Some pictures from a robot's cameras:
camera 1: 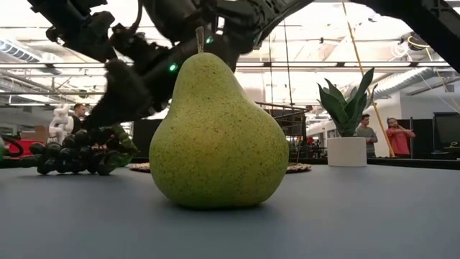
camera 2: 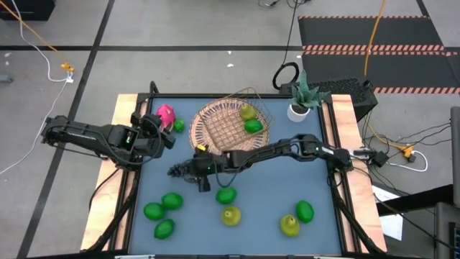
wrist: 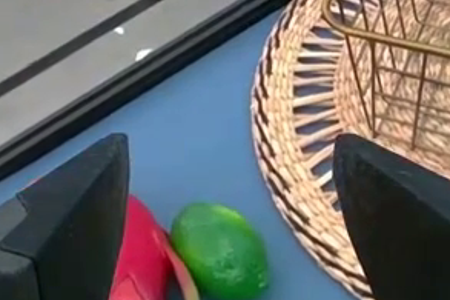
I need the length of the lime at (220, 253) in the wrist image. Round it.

6 cm

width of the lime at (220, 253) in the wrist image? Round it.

4 cm

